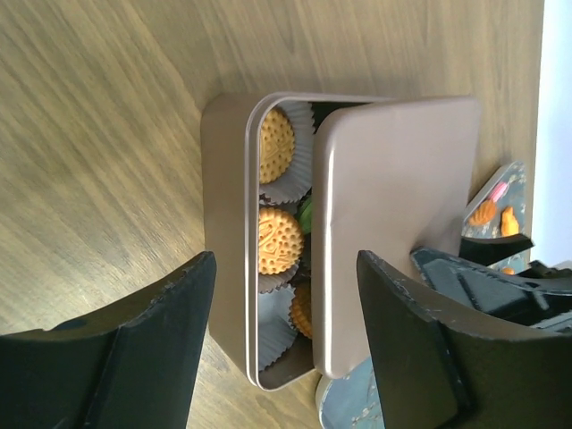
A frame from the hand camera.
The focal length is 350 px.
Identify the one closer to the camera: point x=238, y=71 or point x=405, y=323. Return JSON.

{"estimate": "point x=405, y=323"}

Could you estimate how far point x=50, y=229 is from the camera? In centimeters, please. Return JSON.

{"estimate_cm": 17.3}

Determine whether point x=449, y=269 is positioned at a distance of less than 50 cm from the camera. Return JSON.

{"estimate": true}

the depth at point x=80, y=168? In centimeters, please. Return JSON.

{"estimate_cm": 17.4}

